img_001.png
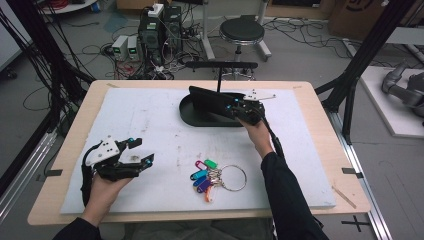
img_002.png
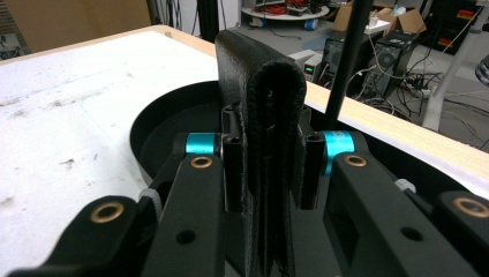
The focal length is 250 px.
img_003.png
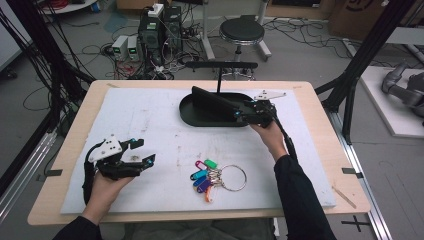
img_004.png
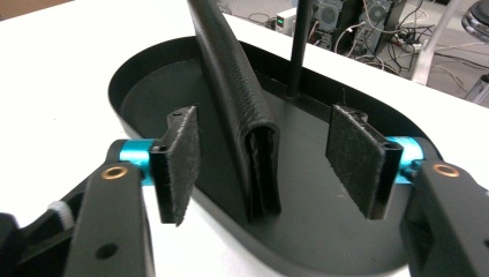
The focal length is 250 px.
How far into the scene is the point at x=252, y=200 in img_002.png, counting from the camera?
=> ~9.1 centimeters
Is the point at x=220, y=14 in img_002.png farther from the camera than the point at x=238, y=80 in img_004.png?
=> yes
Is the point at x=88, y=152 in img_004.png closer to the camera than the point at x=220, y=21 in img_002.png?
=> yes
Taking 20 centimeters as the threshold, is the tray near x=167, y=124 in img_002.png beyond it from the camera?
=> yes
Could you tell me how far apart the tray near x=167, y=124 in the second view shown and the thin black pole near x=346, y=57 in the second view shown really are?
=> ~18.3 centimeters
